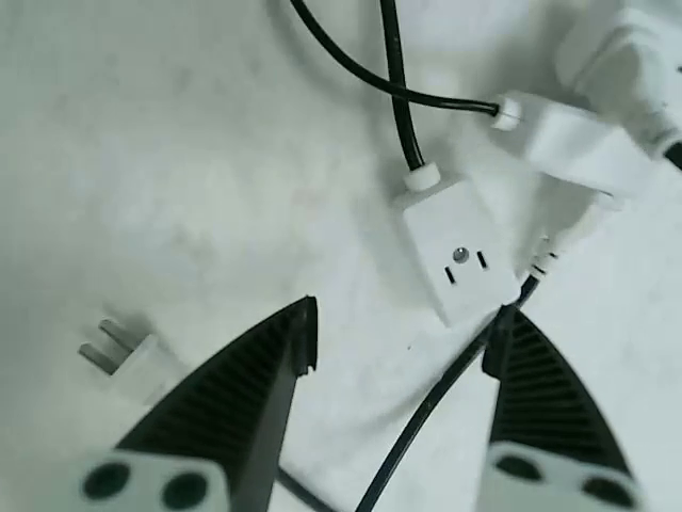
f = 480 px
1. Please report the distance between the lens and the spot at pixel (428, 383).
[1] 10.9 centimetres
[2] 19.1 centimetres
2
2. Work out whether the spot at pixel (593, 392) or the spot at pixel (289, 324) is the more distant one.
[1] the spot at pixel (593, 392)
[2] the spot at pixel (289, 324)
1
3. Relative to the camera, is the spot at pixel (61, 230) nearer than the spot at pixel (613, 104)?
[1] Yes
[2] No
2
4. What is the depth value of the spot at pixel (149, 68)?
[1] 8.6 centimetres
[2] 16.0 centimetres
2
